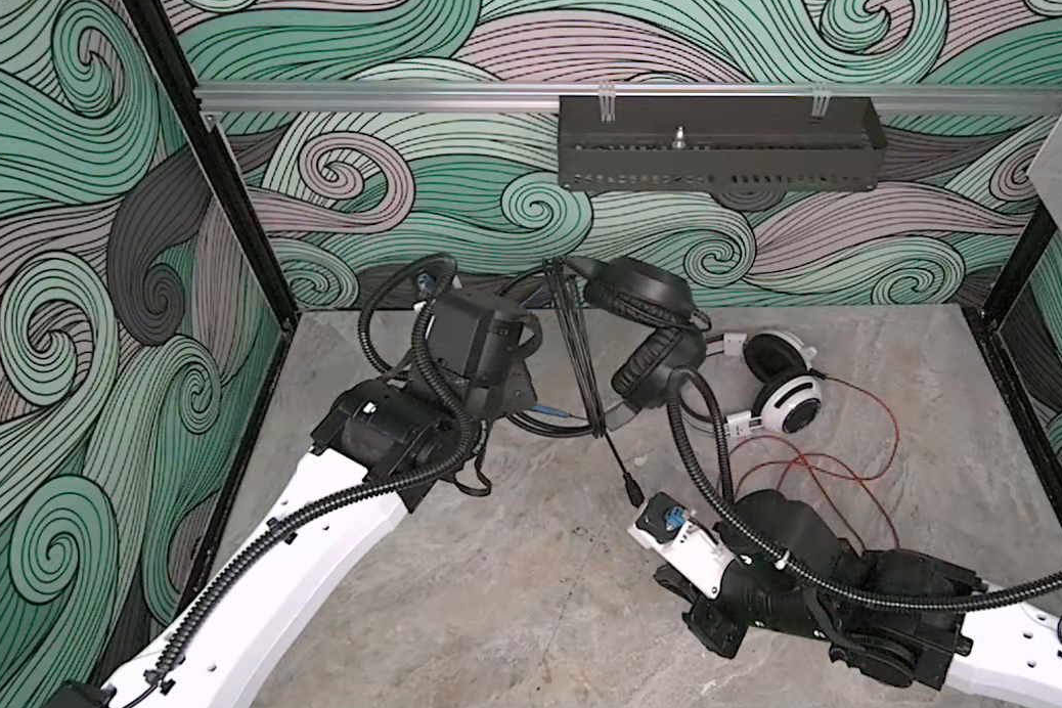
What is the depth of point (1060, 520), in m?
1.00
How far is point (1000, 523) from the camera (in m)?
1.00
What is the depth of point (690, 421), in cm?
108.2
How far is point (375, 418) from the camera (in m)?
0.49
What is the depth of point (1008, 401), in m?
1.16
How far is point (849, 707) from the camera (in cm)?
84.1
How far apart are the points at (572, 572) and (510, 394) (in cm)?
36.9
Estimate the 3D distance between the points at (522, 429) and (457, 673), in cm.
33.4
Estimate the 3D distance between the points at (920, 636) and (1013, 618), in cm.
6.1
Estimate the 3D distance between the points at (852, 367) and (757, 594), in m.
0.68
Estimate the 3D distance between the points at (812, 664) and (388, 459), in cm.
62.3
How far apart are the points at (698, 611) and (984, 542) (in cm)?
55.8
